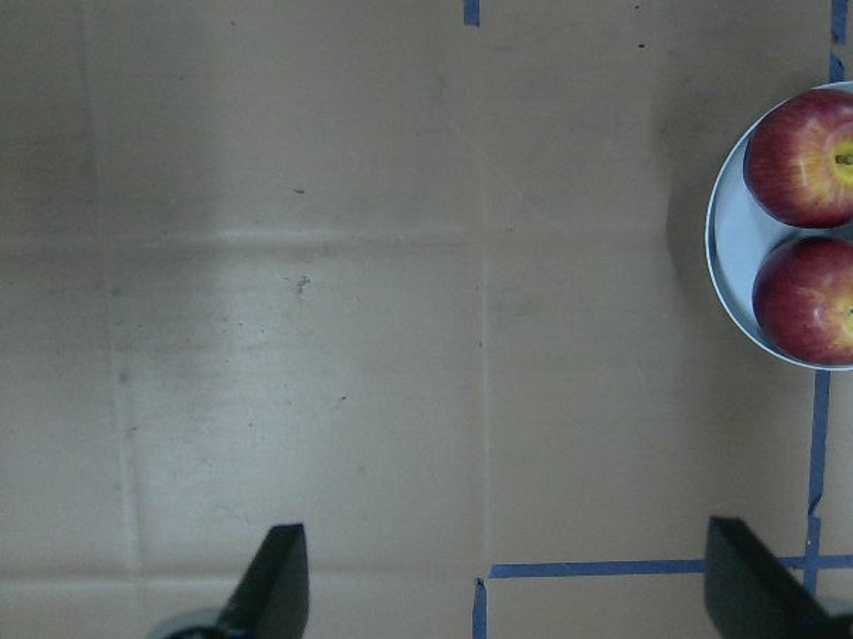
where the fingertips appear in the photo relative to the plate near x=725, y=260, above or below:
below
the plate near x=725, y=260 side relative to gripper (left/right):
right
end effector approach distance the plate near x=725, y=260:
28 centimeters
